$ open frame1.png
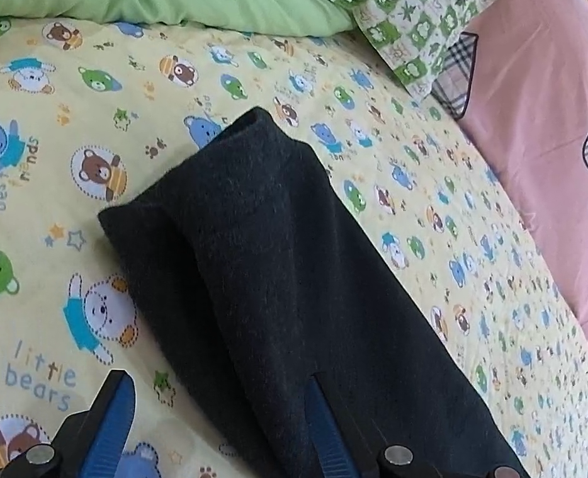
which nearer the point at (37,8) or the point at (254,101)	point at (37,8)
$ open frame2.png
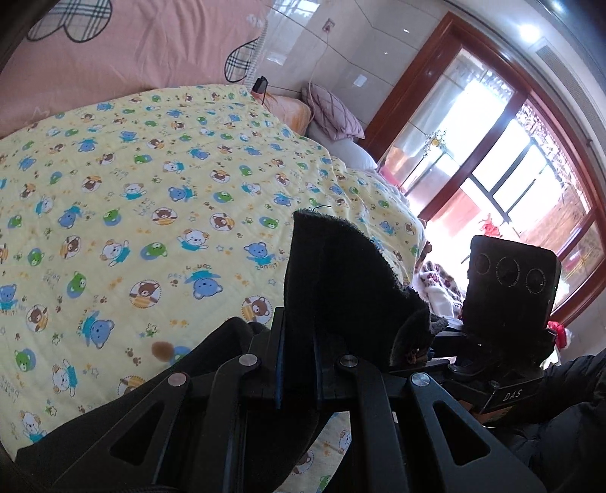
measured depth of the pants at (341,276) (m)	0.087
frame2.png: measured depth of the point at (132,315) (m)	0.161
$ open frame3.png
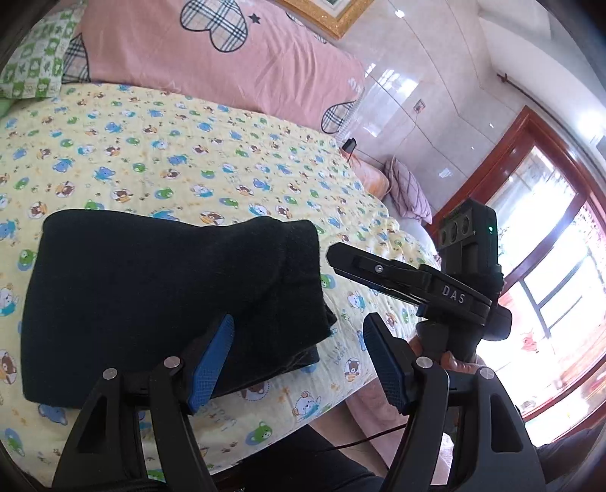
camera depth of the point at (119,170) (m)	0.253
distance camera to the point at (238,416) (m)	0.137
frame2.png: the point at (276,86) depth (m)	1.065
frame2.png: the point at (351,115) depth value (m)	1.287
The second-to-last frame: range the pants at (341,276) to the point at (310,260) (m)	0.013
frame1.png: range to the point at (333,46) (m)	0.485
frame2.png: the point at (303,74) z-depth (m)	1.138
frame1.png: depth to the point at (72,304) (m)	0.133
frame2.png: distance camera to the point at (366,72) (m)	1.287
